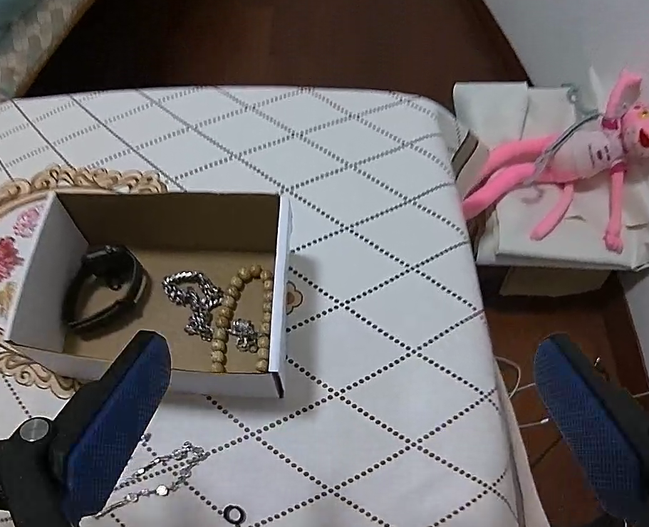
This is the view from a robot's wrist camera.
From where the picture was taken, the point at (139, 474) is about 25.9 cm away.
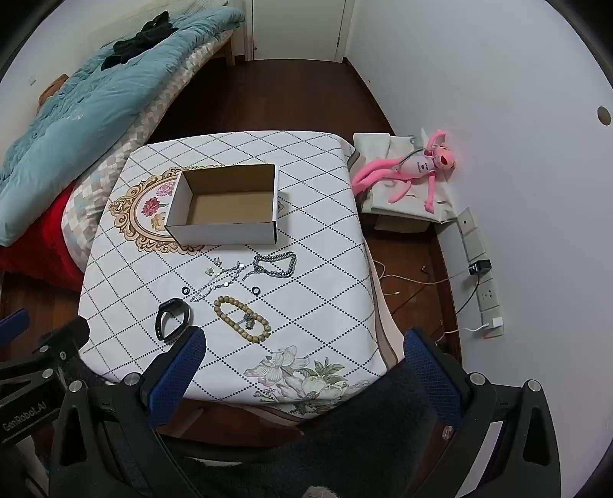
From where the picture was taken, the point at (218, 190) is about 42.9 cm away.
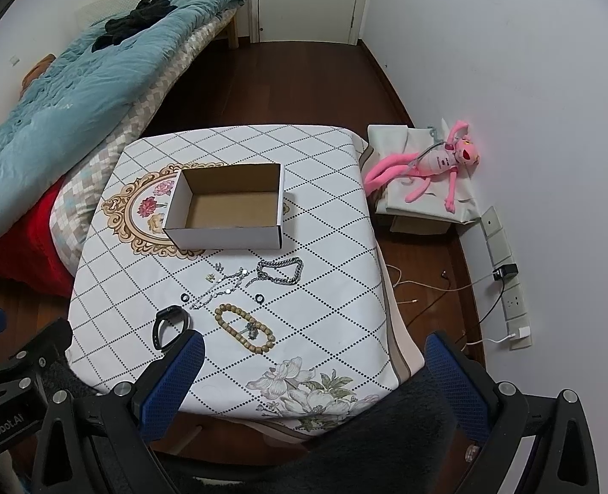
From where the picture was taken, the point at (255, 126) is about 56.1 cm away.
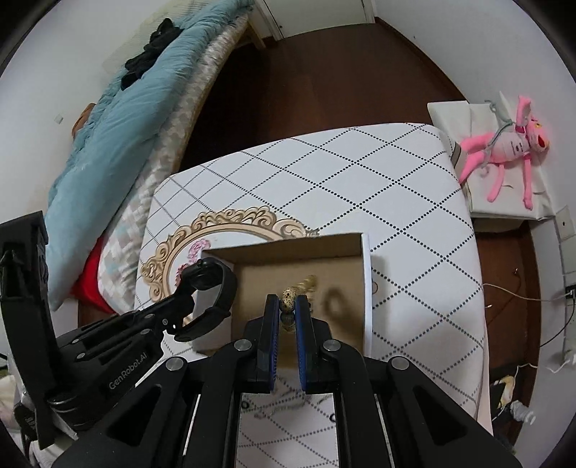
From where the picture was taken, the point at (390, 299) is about 22.4 cm away.
